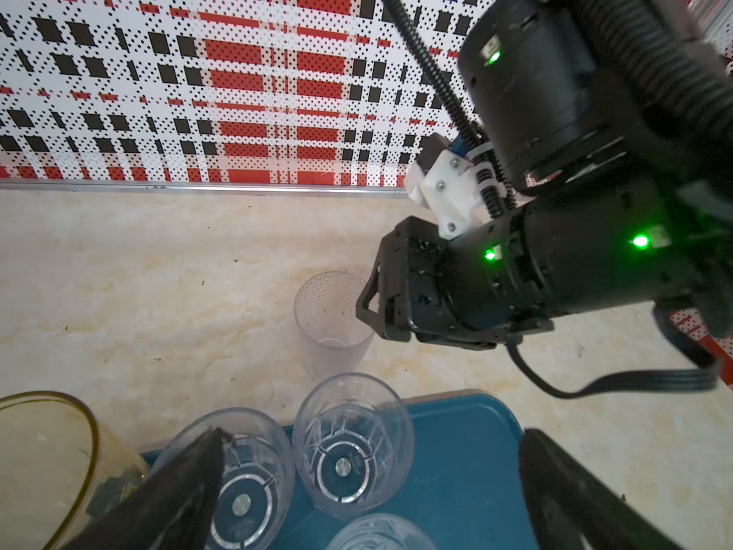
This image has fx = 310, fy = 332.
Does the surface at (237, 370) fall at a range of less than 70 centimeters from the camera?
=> Yes.
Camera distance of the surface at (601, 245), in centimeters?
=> About 11.5 centimeters.
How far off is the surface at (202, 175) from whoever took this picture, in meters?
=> About 0.524 meters.
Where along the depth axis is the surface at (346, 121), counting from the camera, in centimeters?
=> About 51.1 centimeters.
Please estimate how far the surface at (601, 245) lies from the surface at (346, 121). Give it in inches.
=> About 18.6 inches.
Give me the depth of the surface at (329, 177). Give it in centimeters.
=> About 58.1 centimeters.
